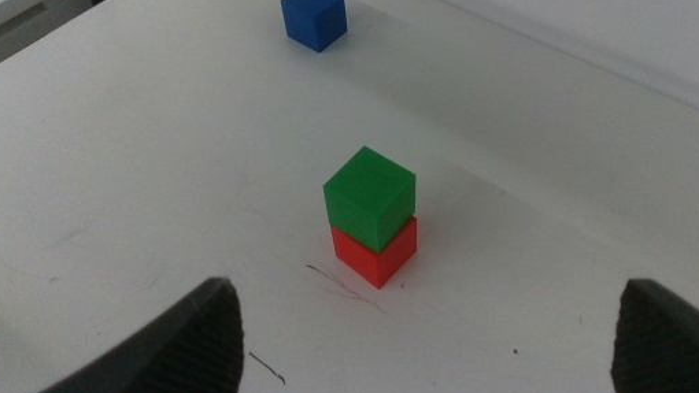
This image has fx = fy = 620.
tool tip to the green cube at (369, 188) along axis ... 31 centimetres.
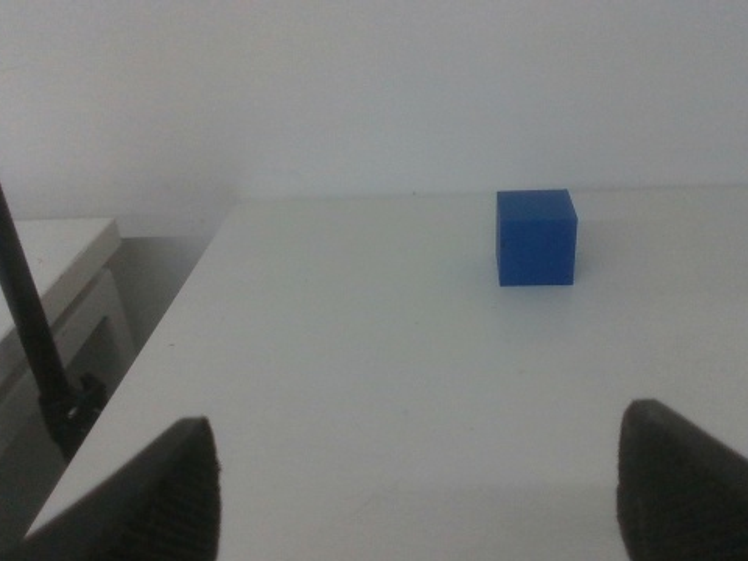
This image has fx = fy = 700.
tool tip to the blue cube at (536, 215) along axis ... 34 centimetres.
